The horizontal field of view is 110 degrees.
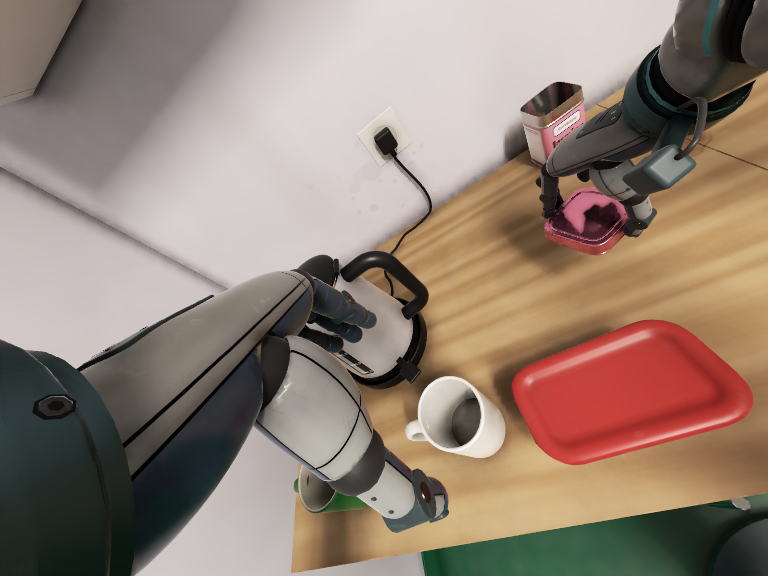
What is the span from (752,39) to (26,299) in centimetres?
83.6

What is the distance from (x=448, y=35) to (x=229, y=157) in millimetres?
456

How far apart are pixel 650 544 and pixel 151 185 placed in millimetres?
1535

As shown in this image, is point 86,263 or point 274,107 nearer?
point 274,107

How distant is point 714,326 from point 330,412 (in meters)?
0.424

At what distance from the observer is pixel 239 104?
480mm

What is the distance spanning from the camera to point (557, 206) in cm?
35.5

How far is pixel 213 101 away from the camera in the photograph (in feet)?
1.548

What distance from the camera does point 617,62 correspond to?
514mm

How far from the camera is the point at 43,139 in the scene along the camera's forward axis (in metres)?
0.477

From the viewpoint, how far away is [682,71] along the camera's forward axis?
0.521 ft

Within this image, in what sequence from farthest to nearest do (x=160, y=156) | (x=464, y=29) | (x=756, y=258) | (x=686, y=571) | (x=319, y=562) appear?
(x=686, y=571) > (x=160, y=156) > (x=464, y=29) > (x=319, y=562) > (x=756, y=258)

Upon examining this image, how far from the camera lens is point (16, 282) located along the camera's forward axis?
0.445 metres

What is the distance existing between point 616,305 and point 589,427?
0.583ft

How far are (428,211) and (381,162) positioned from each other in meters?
0.178

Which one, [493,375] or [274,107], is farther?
[274,107]

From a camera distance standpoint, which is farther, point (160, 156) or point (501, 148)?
point (501, 148)

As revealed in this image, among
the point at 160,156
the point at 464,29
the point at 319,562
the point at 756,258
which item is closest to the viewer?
the point at 756,258

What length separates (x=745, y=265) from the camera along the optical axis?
0.298 m

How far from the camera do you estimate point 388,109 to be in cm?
51.6

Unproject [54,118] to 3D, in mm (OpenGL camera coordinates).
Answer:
(-561, 288, -459)

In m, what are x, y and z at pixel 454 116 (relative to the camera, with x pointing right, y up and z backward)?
(0.142, 0.345, -0.542)

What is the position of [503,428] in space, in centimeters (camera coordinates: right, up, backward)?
(14.9, -17.5, -33.6)
